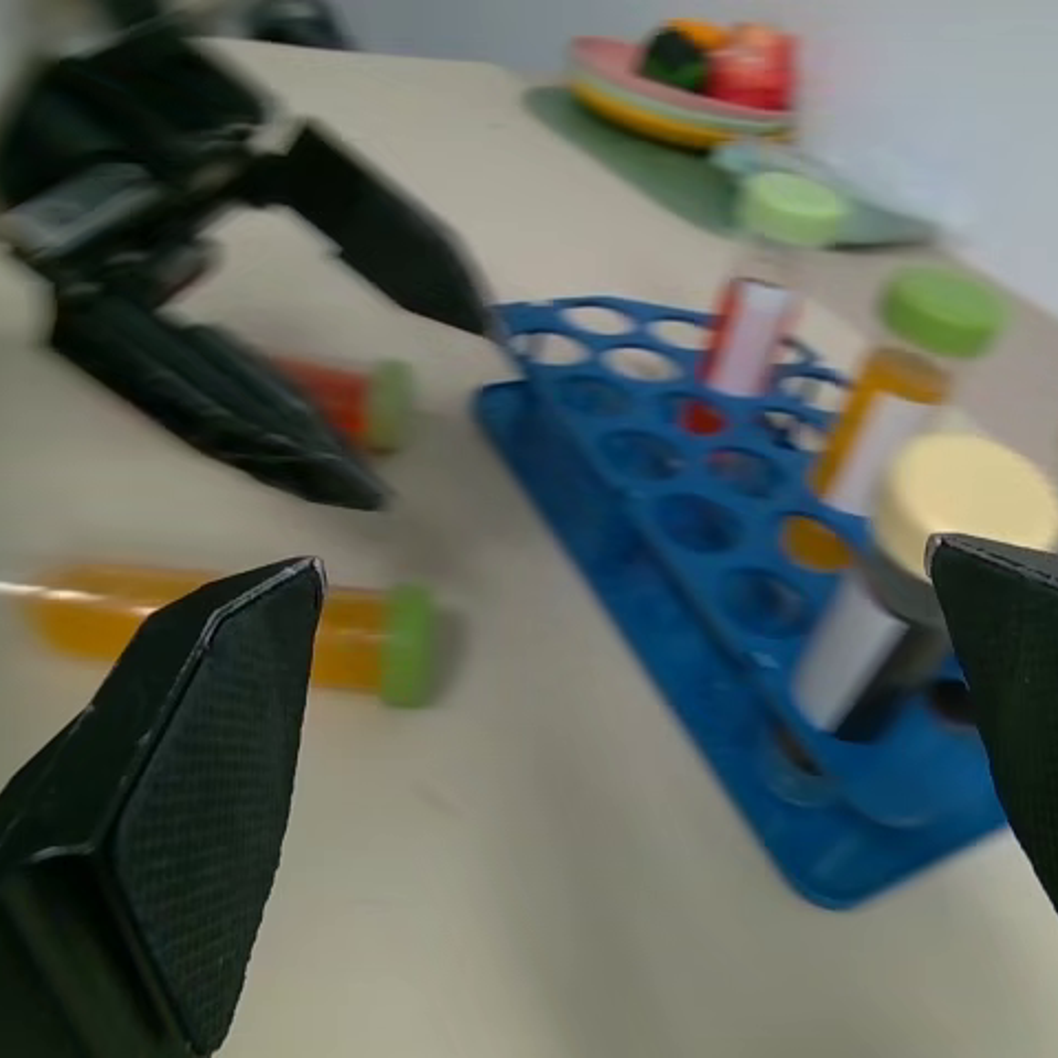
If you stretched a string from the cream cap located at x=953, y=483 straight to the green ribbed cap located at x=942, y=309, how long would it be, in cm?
roughly 9.9 cm
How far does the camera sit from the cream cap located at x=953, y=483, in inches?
Roughly 6.5 in.
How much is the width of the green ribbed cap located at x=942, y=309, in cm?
Somewhere near 3.3 cm.
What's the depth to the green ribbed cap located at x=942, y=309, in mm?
Roughly 241 mm.
